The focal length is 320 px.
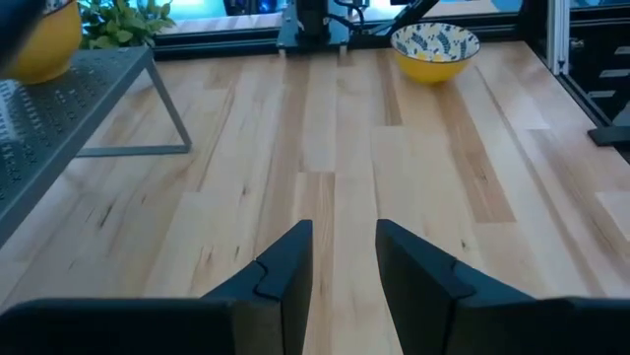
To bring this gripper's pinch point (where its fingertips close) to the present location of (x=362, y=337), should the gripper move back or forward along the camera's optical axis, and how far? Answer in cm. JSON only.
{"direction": "forward", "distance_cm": 14.0}

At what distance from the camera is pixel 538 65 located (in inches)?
18.97

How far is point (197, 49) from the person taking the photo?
0.58m

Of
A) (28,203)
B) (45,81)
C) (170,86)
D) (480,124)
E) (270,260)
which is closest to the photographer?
(270,260)

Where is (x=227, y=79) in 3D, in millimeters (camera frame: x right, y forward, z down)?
(-148, 528, -168)

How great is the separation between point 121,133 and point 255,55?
0.26 metres

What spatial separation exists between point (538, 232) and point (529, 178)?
6.9cm

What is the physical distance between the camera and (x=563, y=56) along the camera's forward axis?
46.5 cm

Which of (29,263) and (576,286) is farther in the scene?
(29,263)

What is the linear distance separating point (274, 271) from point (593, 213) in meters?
0.36

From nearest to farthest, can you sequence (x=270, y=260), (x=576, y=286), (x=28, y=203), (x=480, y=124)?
1. (x=270, y=260)
2. (x=28, y=203)
3. (x=576, y=286)
4. (x=480, y=124)

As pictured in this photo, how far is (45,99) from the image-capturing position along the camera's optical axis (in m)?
0.27

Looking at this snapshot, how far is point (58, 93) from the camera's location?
0.896 ft

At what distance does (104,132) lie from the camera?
457 mm

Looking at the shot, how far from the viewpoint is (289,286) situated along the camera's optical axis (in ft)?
0.21

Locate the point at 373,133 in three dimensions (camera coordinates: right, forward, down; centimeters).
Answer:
(7.2, 40.8, -6.0)

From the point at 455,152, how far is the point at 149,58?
351 mm

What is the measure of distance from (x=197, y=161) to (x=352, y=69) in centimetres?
28.4

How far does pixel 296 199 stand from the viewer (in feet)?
1.14

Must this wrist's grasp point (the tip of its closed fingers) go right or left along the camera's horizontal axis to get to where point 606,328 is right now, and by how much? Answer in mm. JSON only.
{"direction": "right", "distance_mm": 23}

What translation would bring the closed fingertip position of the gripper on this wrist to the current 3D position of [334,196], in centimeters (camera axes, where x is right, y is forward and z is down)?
(0.8, 23.6, -0.2)

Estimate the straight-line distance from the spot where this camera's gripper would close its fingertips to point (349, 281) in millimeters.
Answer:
186

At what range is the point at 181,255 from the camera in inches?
12.26

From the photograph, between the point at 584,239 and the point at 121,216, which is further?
the point at 121,216

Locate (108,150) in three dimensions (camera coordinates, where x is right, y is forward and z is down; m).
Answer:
(-0.282, 0.427, -0.041)

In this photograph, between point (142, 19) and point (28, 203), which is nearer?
point (28, 203)

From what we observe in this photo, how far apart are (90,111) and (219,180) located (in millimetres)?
151
